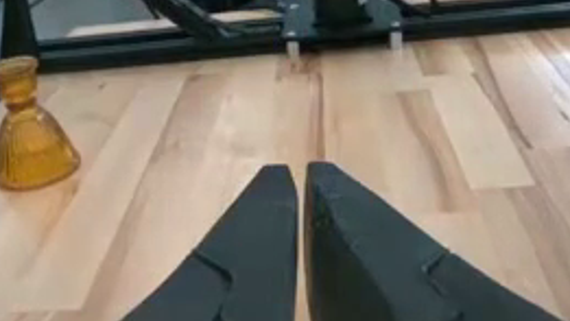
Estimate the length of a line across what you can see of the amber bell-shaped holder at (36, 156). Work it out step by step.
Actual span ≈ 9.7 cm
Edges: (34, 59), (37, 186)
Span in pixels = √((37 - 34)² + (186 - 59)²) = 127 px
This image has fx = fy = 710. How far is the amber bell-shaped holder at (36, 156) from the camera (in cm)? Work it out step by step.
Depth = focal length × actual span / span in pixels = 710 × 9.7 / 127 = 54.2 cm
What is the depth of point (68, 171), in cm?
55.6
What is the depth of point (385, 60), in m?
0.703
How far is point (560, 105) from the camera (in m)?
0.558
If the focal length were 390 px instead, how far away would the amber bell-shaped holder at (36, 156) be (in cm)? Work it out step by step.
Depth = focal length × actual span / span in pixels = 390 × 9.7 / 127 = 29.8 cm
